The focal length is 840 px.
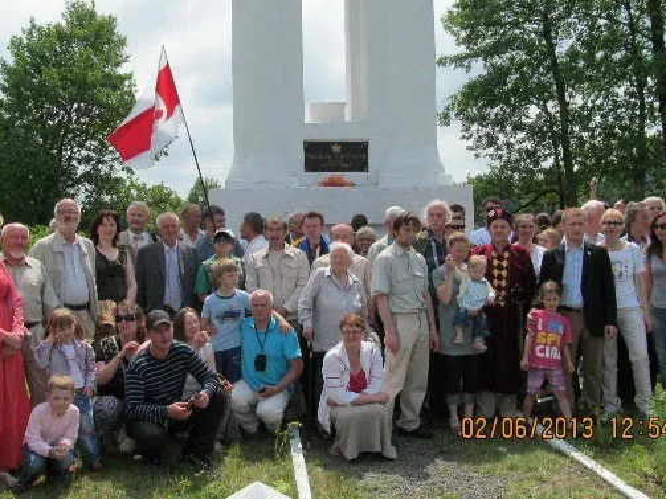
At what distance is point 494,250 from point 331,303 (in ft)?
4.85

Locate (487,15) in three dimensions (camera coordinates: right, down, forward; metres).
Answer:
(3.89, -5.89, 21.30)

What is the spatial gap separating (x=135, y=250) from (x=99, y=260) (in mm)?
865

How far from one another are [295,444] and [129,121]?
4075 mm

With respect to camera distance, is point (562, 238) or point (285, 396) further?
point (562, 238)

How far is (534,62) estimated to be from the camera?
840 inches

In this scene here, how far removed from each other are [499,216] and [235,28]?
6.14 meters

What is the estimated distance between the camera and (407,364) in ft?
22.2

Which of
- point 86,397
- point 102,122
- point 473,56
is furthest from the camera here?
point 102,122

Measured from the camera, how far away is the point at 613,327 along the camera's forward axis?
7.07 meters

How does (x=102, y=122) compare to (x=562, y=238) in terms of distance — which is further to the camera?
(x=102, y=122)

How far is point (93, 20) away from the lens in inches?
1279

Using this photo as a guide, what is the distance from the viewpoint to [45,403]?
573cm

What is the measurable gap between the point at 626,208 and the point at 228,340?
4.09m

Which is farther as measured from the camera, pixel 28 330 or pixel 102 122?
pixel 102 122

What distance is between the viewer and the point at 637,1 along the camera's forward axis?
1916cm

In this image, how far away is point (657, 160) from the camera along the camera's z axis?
61.1ft

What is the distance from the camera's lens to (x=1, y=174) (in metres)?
29.0

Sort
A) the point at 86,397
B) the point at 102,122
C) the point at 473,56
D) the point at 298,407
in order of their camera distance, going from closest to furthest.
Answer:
the point at 86,397 → the point at 298,407 → the point at 473,56 → the point at 102,122

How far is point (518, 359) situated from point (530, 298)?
529mm

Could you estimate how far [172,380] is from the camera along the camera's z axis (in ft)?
19.9

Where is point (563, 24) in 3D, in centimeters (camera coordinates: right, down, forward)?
(565, -552, 2087)

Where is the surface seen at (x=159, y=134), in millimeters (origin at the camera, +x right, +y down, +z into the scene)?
(-1815, -1205, 8769)
